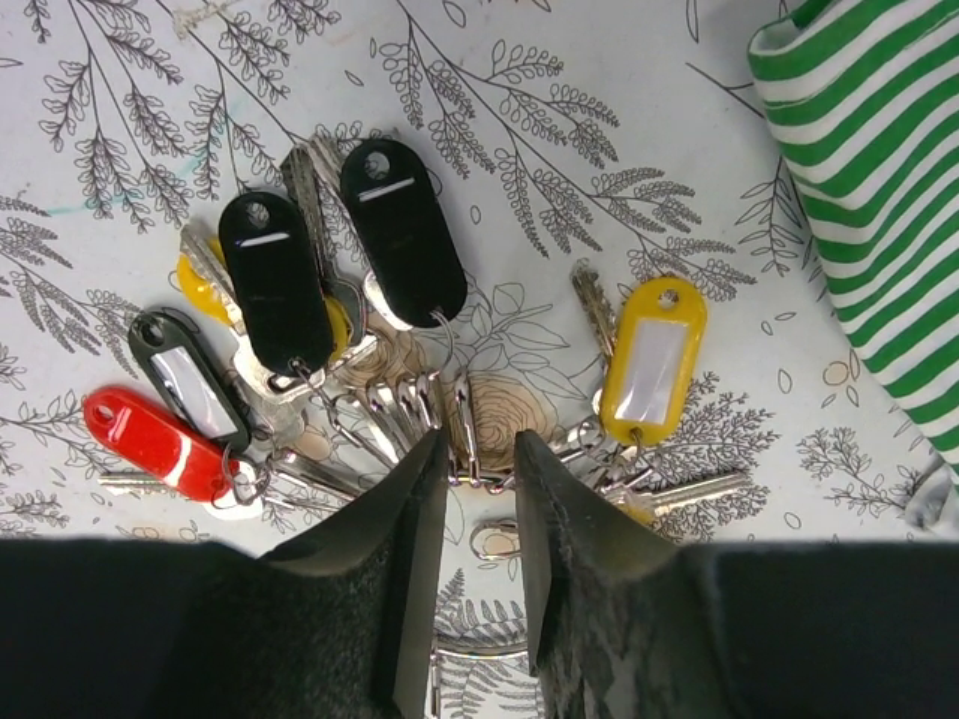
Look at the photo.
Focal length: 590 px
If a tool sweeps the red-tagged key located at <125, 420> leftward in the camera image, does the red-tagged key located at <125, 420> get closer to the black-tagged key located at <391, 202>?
no

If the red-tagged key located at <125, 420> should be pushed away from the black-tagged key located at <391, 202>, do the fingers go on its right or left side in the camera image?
right

